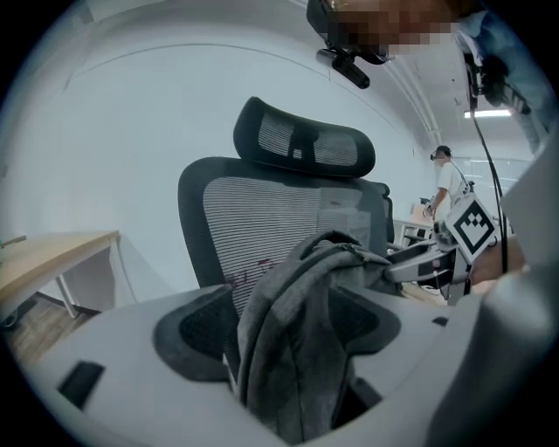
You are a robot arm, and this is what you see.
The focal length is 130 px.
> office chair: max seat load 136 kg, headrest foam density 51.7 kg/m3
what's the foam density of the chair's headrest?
51.7 kg/m3
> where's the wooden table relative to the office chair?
The wooden table is to the left of the office chair.
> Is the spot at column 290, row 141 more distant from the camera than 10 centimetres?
Yes.
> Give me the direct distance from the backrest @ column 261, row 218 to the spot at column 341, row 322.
Roughly 19.2 centimetres.
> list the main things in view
office chair, grey fabric item, wooden table, people, marker tag
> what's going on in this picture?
A wrist-level view of a mesh office chair with a grey fabric item in front of it, in a white room with a person leaning in at the upper right and another standing in the background.
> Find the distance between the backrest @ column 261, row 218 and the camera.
Roughly 23.0 centimetres.
